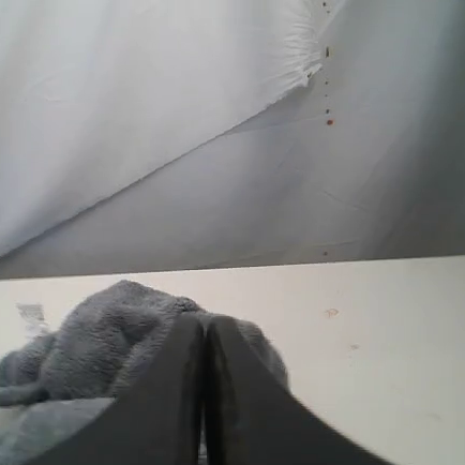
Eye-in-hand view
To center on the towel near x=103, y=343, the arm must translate left.
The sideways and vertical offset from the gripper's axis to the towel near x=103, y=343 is 7.6 cm to the left and 16.0 cm down.
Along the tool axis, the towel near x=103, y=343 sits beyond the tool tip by 27.6 cm.
